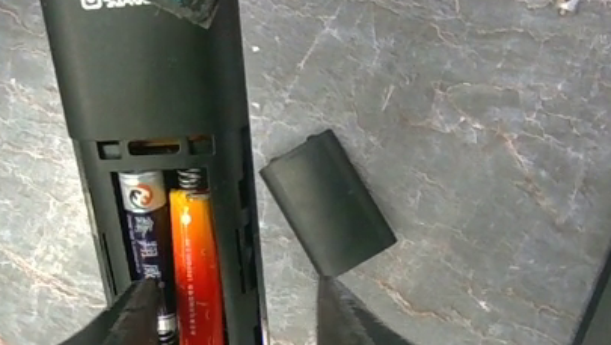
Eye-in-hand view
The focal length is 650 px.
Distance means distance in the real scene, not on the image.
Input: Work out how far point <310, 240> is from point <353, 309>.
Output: Approximately 18.7cm.
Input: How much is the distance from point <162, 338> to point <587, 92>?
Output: Approximately 23.4cm.
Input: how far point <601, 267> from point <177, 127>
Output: Approximately 24.3cm.
